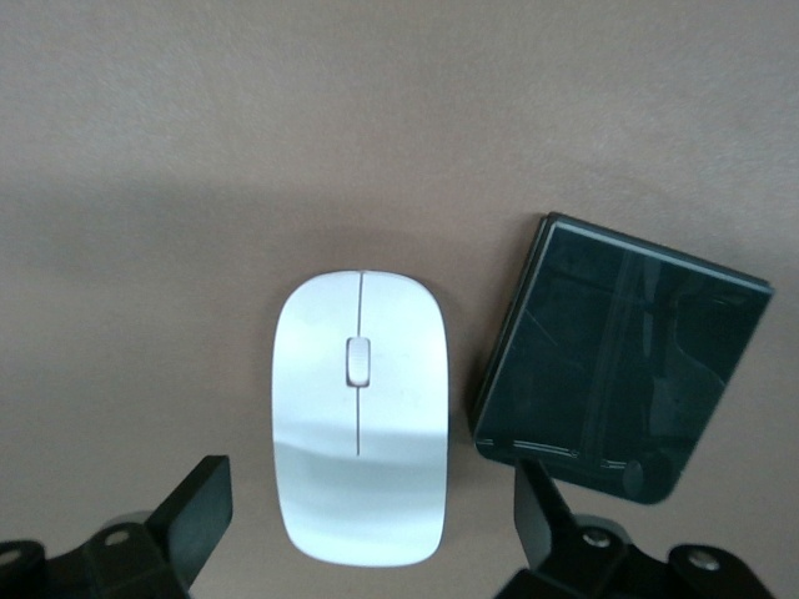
If the black phone near x=622, y=355 were moved across to the opposite side of the gripper, which way would it go in the image, right or left?

left

Which arrow key, left or right, moves a cursor on this image from the black phone near x=622, y=355 toward the white mouse near x=360, y=419?

left

